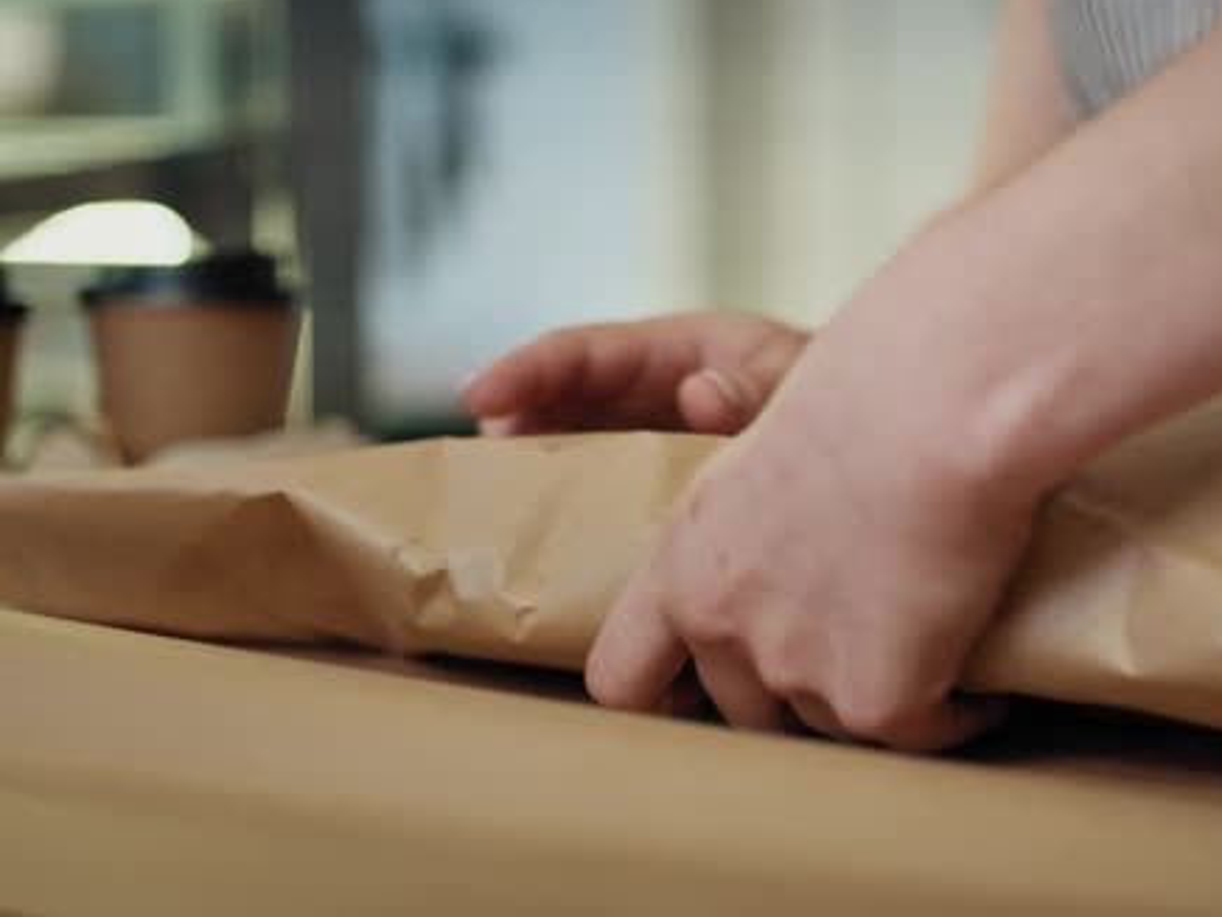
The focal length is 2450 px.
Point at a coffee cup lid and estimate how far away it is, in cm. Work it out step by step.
Location: (191, 281)
Opposite edges: (82, 290), (278, 279)
Size in the image = √((278 − 82)² + (290 − 279)²) = 196 px
Physical size ≈ 8.3 cm
Distance = focal length × physical size ÷ size in the image = 2450 × 8.3 ÷ 196 = 103.8 cm
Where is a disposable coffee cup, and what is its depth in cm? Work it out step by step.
Location: (191, 351)
Opposite edges: (99, 388), (295, 309)
Size in the image = √((295 − 99)² + (388 − 309)²) = 211 px
Physical size ≈ 9.0 cm
Distance = focal length × physical size ÷ size in the image = 2450 × 9.0 ÷ 211 = 104.5 cm
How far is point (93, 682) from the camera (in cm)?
54.0
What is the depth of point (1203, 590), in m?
0.53
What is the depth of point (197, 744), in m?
0.53
